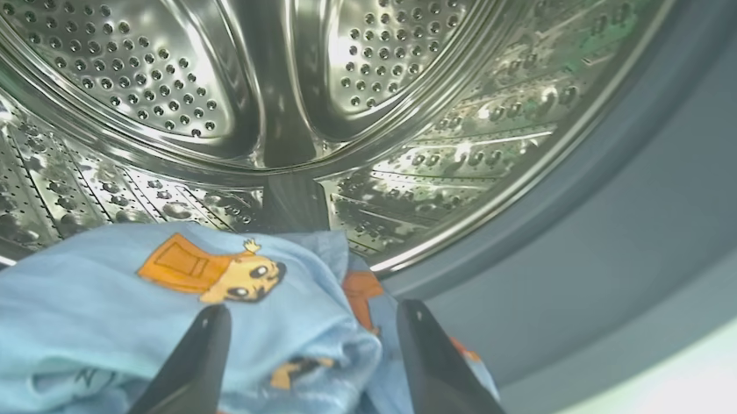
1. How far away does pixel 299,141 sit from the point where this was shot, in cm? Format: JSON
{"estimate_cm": 43.7}
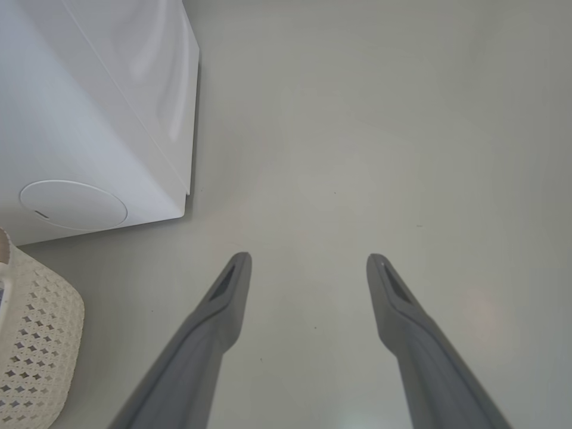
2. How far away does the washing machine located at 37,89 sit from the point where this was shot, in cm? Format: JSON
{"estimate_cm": 25.5}
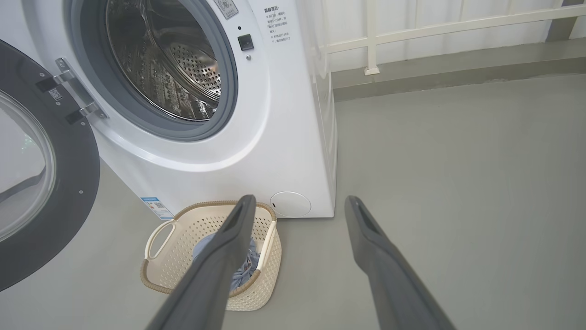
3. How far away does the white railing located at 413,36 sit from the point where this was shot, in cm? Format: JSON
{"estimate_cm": 109.9}
